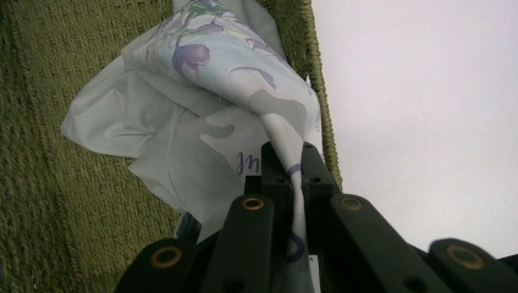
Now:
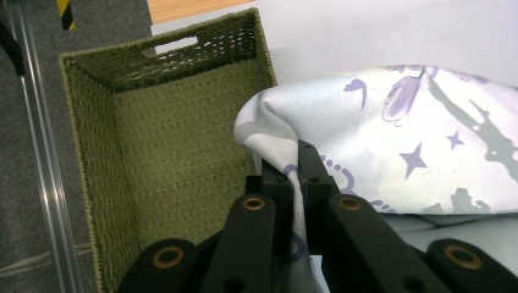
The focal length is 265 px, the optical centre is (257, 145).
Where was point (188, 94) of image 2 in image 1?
[146, 13]
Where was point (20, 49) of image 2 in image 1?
out of view
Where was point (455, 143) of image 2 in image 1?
out of view
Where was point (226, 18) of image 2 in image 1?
out of view
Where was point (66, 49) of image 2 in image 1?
out of view
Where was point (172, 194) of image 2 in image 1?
[120, 175]
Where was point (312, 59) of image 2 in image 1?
out of view
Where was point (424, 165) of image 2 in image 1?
out of view
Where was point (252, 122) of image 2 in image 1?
moved
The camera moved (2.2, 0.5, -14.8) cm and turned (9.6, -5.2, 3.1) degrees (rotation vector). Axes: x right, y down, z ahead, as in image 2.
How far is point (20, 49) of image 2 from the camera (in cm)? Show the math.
Match in image 1: out of view, so can't triangulate
Depth by eye: about 109.4 cm
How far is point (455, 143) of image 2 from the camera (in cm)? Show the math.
Match in image 1: out of view, so can't triangulate
Depth by eye: about 16.7 cm
